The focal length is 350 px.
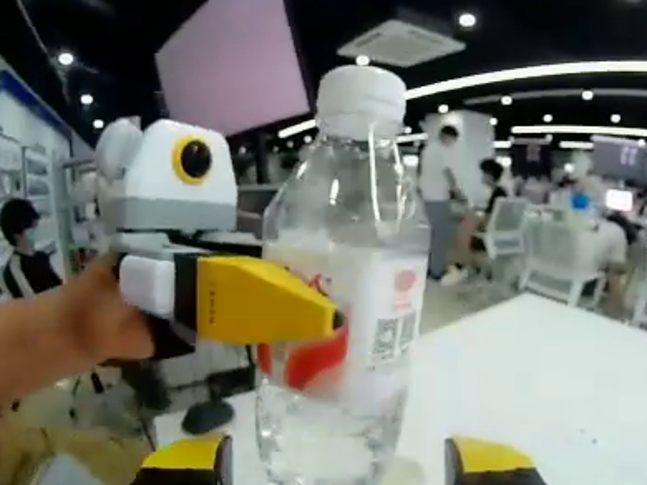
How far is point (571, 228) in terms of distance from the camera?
6.348 ft

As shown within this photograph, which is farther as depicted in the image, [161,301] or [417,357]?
[417,357]

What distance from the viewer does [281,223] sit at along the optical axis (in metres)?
0.113

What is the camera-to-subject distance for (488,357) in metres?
0.704

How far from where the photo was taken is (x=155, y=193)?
17.4 centimetres

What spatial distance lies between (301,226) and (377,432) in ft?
0.237

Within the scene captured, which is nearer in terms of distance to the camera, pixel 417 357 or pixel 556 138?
pixel 417 357

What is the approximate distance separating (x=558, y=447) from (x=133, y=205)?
24.19 inches

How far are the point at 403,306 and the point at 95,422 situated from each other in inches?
78.47

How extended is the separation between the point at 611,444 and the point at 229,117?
0.981 metres

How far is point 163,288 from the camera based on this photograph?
122mm

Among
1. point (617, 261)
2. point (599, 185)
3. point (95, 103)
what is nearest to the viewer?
point (617, 261)

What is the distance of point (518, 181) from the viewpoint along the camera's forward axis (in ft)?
10.491

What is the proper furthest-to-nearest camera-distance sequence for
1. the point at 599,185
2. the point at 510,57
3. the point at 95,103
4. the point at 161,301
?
1. the point at 95,103
2. the point at 510,57
3. the point at 599,185
4. the point at 161,301

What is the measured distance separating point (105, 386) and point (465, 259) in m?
3.280

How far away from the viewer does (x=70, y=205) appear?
3.698 metres

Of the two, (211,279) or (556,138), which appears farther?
(556,138)

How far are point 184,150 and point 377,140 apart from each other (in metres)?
0.122

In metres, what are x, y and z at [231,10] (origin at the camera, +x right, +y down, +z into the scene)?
(-0.194, -0.495, 0.610)

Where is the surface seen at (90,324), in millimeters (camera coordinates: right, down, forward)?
(-146, 46, 180)

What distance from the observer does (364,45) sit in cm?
301.9

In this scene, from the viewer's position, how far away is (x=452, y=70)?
406.8cm

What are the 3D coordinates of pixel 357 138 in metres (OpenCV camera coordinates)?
(0.011, -0.034, 0.112)
